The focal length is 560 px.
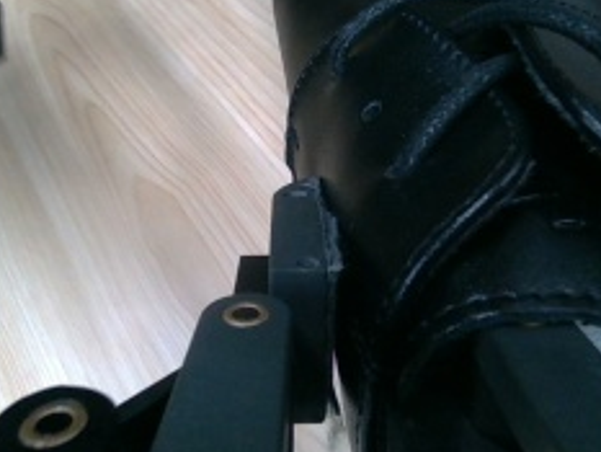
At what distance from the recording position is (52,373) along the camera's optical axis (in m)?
0.24

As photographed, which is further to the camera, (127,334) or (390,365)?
(127,334)

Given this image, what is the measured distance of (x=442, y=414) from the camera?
0.253ft

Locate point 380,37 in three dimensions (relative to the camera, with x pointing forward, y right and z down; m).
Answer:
(0.107, 0.015, -0.037)

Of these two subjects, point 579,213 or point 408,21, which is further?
point 408,21

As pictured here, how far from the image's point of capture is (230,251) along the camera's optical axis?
22.1 cm

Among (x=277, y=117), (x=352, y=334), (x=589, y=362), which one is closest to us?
(x=589, y=362)

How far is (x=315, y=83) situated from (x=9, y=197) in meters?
0.22

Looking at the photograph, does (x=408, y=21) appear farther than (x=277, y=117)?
No

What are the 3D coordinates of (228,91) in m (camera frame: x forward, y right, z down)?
(0.243, -0.032, -0.059)

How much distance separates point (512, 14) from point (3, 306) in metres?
0.26

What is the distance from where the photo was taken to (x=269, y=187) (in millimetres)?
222

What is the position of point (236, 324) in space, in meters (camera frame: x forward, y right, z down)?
(0.071, -0.008, 0.012)

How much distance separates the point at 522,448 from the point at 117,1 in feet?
0.98

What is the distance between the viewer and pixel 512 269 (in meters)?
0.07

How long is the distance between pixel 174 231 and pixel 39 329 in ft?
0.25

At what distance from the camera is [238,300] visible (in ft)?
0.25

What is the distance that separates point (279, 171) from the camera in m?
0.22

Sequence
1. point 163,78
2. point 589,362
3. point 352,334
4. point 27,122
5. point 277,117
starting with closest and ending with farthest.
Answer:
1. point 589,362
2. point 352,334
3. point 277,117
4. point 163,78
5. point 27,122

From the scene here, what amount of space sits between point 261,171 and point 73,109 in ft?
0.39

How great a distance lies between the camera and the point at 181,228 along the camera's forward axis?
23.3cm

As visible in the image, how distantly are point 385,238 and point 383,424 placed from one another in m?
0.03

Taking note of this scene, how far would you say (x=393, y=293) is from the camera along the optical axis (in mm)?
77
